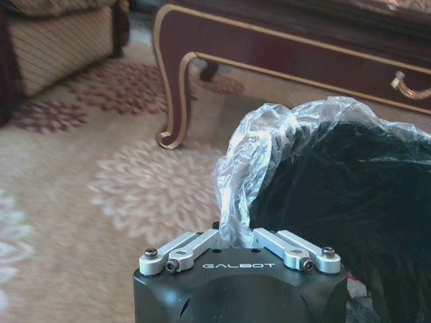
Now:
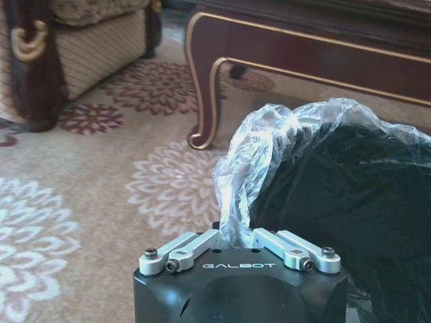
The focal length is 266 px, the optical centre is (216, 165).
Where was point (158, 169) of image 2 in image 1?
[125, 168]
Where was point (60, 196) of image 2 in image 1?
[13, 198]
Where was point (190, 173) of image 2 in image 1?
[159, 173]
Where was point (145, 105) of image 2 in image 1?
[111, 104]
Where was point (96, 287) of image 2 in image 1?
[52, 296]
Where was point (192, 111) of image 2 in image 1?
[162, 111]
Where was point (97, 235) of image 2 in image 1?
[54, 239]
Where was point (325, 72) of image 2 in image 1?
[293, 70]
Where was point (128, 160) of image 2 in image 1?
[92, 159]
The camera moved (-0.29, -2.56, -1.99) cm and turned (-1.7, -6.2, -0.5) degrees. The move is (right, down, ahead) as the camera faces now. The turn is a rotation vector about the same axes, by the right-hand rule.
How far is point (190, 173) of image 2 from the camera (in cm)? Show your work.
Match in image 1: (159, 173)
Lens distortion: small
Without the rotation = (159, 173) rotated by (1.7, 6.2, 0.5) degrees = (189, 165)
Disparity in y = 165 - 173 = -8 px, too small to triangulate
Estimated depth ≈ 80.1 cm
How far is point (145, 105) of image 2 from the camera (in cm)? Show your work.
Match in image 1: (111, 104)
Lens distortion: small
Without the rotation = (111, 104) rotated by (1.7, 6.2, 0.5) degrees = (143, 97)
Disparity in y = 97 - 105 = -8 px, too small to triangulate
Estimated depth ≈ 107.8 cm
